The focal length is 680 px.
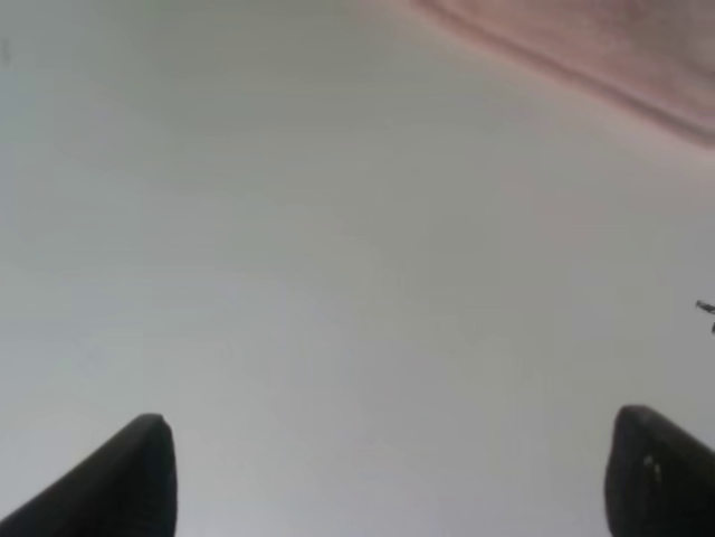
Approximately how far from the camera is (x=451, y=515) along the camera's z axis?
232mm

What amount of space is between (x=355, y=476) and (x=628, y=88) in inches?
5.76

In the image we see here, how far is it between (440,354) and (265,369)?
0.06m

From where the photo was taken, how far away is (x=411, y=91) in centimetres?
19.2

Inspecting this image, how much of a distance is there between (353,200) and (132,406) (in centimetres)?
9.7

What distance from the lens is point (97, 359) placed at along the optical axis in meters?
0.21

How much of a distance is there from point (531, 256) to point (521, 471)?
0.07 meters

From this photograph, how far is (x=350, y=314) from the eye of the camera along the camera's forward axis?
214 mm

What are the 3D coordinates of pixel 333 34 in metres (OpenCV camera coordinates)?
(-0.006, -0.062, 0.184)

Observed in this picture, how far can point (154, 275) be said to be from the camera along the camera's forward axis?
203 millimetres

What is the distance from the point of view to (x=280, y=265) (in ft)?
0.68

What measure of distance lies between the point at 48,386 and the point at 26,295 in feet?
0.10

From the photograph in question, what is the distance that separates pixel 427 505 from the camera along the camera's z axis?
0.756ft

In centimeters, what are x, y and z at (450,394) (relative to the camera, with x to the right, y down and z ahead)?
(3.1, 4.2, 22.1)

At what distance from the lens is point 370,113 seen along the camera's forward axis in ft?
0.63

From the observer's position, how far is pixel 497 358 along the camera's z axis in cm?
21.9

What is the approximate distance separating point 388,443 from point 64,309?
0.11 m

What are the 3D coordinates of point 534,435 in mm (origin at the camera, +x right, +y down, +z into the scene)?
(59, 57, 227)
